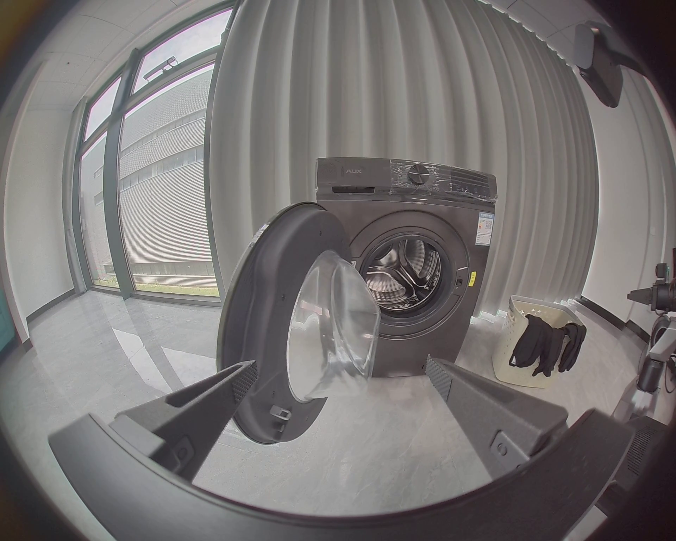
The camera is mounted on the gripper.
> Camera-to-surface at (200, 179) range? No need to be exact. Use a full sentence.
As far as I can tell, the surface at (200, 179) is 1.04 m from the camera.
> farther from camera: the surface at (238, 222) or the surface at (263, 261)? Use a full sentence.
Measured from the camera, the farther of the surface at (238, 222) and the surface at (263, 261) is the surface at (238, 222).
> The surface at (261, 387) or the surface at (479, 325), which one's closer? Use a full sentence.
In this photo, of the surface at (479, 325) and the surface at (261, 387), the one closer to the camera is the surface at (261, 387).
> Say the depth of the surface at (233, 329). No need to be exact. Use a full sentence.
From the lens, the surface at (233, 329) is about 0.16 m away.
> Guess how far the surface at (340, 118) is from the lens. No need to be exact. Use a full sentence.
Seen from the camera, the surface at (340, 118) lies at a depth of 0.77 m.
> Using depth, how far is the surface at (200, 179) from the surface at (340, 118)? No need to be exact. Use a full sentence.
The vector from the surface at (200, 179) to the surface at (340, 118) has a length of 1.03 m.
